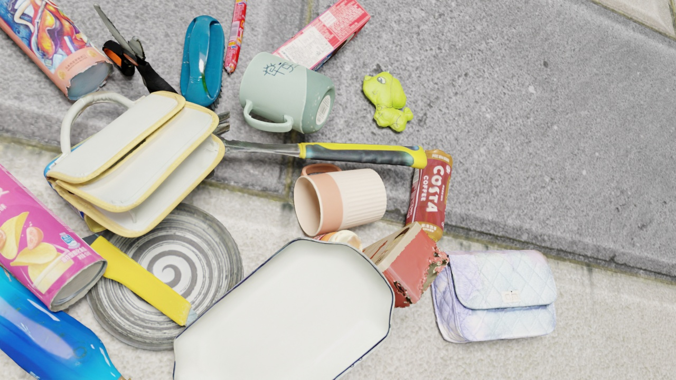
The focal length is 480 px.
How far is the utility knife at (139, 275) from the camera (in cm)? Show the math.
Opposite edges: (84, 238), (194, 320)
True size across the line of sight ≈ 15.6 cm
Apparent size = √((194 - 84)² + (320 - 238)²) = 137 px
Distance from the camera = focal length · true size / apparent size = 480 · 15.6 / 137 = 54.7 cm
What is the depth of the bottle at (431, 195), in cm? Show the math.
Opposite edges: (437, 148), (423, 230)
True size across the line of sight ≈ 12.8 cm
Apparent size = √((437 - 423)² + (230 - 148)²) = 83 px
Distance from the camera = focal length · true size / apparent size = 480 · 12.8 / 83 = 74.0 cm
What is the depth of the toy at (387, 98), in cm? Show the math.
Opposite edges: (377, 74), (400, 132)
True size across the line of sight ≈ 10.3 cm
Apparent size = √((400 - 377)² + (132 - 74)²) = 62 px
Distance from the camera = focal length · true size / apparent size = 480 · 10.3 / 62 = 79.7 cm
